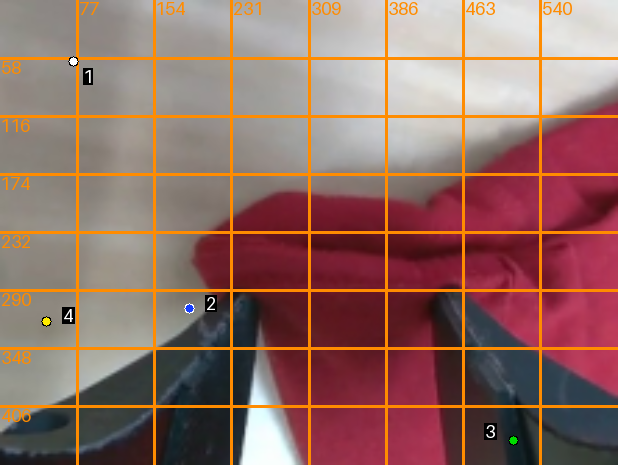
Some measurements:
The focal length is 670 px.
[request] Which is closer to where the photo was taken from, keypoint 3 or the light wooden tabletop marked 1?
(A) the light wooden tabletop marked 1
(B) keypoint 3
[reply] (B) keypoint 3
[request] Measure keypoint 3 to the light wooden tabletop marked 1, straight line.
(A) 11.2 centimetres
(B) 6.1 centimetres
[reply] (A) 11.2 centimetres
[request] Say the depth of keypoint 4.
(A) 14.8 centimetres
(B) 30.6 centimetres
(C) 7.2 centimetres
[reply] (A) 14.8 centimetres
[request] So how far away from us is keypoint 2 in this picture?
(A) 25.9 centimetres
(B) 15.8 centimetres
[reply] (B) 15.8 centimetres
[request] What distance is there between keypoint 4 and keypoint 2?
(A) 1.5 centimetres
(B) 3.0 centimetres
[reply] (B) 3.0 centimetres
